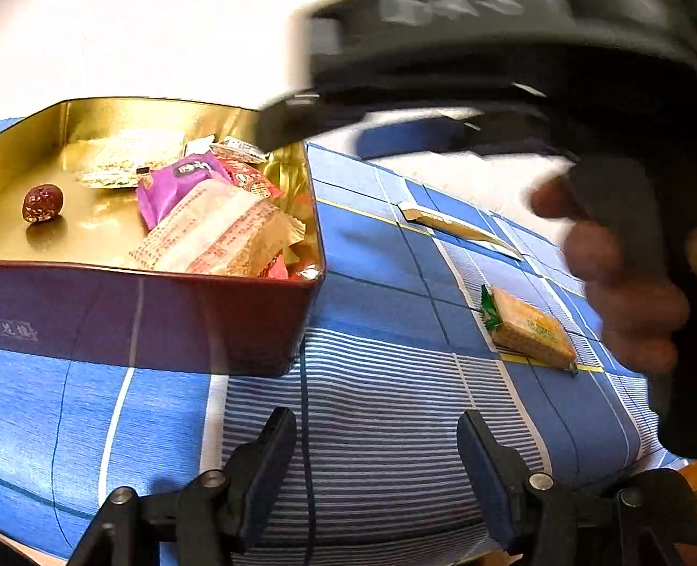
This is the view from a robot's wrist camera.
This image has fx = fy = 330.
the spot at (175,222) z-depth:
14.5 cm
range to the purple packet:
17.3 cm
the spot at (246,63)-the green-ended biscuit pack closer to camera:
the green-ended biscuit pack
long sachet visible:
yep
can see the blue checked cloth:
yep
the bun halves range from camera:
can't see any bun halves
